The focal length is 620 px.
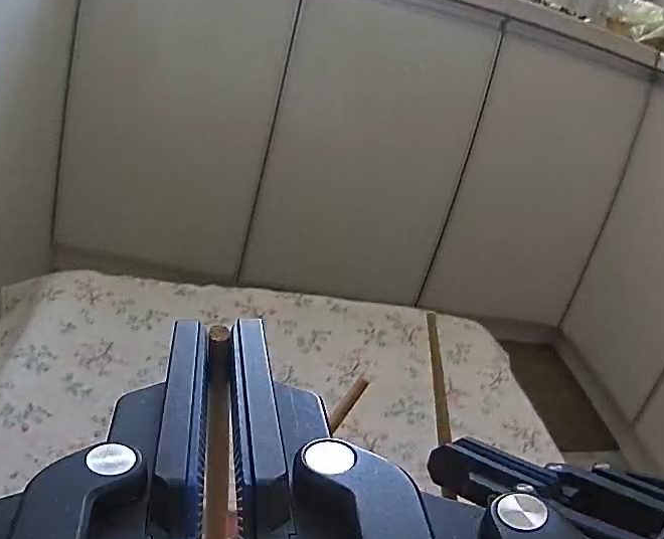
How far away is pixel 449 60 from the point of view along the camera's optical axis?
3.697 ft

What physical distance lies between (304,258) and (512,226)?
0.46 metres

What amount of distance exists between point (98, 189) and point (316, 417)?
1.16 m

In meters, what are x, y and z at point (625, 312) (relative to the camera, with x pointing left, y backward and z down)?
(-0.646, -1.255, 0.111)

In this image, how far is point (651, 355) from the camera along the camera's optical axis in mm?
1147

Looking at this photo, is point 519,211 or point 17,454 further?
point 519,211

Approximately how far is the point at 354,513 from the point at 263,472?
0.02 metres

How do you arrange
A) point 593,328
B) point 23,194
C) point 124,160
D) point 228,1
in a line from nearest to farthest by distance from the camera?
1. point 23,194
2. point 228,1
3. point 124,160
4. point 593,328

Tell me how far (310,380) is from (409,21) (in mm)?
724

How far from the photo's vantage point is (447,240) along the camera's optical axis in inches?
51.68

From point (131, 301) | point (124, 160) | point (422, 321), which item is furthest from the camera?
point (124, 160)

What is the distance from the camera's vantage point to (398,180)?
122.8cm

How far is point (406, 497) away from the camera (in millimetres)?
78

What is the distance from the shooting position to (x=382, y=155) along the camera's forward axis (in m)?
1.20

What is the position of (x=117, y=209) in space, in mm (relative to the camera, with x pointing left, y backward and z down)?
(426, -1180, -115)

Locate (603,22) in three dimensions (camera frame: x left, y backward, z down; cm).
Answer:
(-75.7, -146.5, -62.3)

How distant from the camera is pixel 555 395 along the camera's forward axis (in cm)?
136.1

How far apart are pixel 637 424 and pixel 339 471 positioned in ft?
4.21

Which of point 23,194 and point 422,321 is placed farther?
point 23,194

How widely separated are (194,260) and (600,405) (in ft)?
3.16

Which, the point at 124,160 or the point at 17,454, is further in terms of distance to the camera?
the point at 124,160

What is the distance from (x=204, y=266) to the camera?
1262 mm

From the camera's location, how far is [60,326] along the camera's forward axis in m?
0.61
